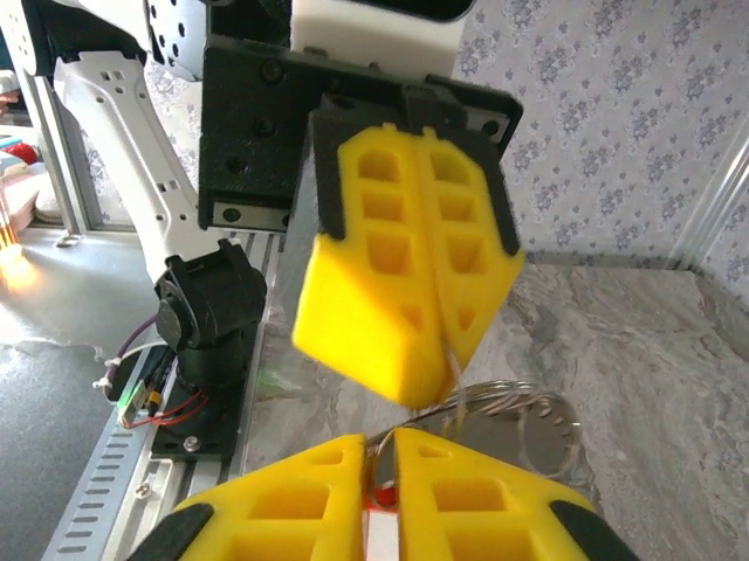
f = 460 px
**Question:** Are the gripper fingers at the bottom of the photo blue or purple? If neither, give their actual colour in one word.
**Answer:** Yellow

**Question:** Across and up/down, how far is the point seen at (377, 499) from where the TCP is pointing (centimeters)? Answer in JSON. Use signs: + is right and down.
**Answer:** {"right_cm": -0.1, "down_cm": 0.5}

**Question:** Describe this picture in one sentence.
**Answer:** A robot's wrist camera looks past its own gripper at a second robot arm above a marble-patterned surface, with thin wire-like loops and a shiny metal object nearby and patterned wallpaper behind.

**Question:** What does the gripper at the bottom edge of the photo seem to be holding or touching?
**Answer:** Its fingertips seem to be closed on or near a thin wire-like loop.

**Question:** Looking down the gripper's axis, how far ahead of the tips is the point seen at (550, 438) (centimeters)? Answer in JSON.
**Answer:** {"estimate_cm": 1.4}

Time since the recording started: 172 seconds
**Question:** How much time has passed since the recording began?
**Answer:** 172 seconds have passed since the recording began.

